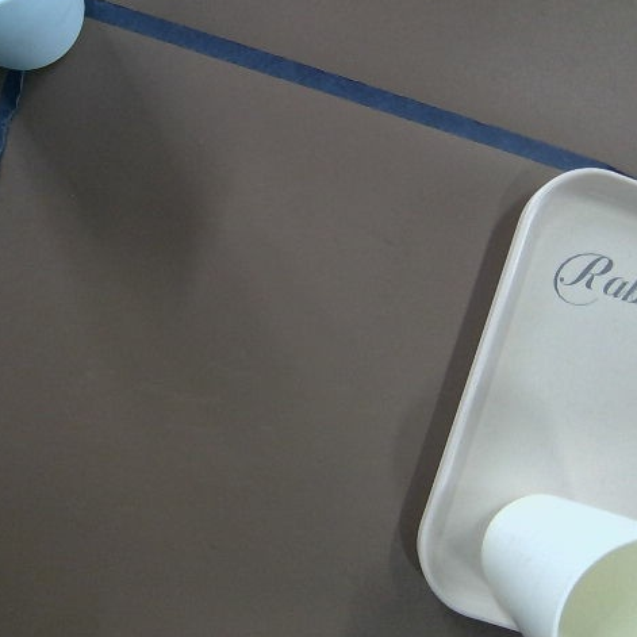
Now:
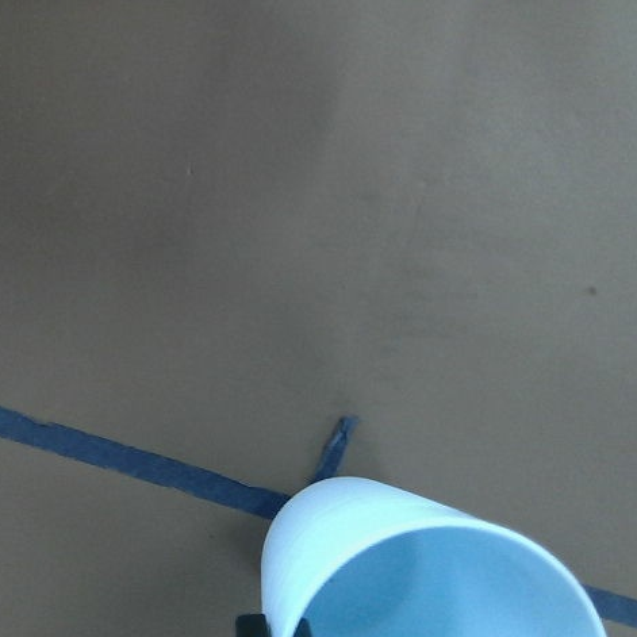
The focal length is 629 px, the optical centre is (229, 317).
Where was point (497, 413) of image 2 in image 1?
out of view
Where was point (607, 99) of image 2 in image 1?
out of view
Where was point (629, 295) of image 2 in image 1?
out of view
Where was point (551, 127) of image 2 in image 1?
out of view
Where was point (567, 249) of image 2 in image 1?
out of view
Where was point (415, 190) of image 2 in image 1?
out of view
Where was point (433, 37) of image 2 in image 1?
out of view
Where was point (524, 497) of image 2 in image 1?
out of view
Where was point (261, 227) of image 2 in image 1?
out of view
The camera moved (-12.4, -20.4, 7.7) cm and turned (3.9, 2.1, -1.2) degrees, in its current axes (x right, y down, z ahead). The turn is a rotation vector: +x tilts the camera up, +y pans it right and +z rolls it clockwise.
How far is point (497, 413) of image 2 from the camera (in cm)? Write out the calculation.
In image 1: out of view, so can't triangulate
Depth by eye ≈ 22.8 cm
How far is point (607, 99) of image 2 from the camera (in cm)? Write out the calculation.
In image 1: out of view, so can't triangulate
Depth by eye ≈ 23.6 cm
